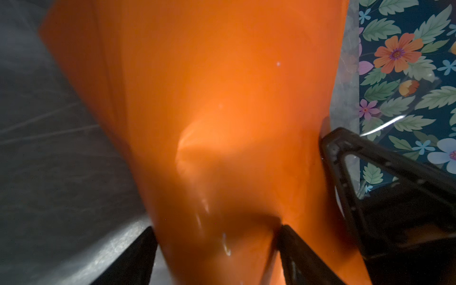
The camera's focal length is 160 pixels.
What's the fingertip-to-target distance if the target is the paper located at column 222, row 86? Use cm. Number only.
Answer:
8.0
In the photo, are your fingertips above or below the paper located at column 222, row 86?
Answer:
below
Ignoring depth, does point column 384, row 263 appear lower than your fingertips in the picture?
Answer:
yes
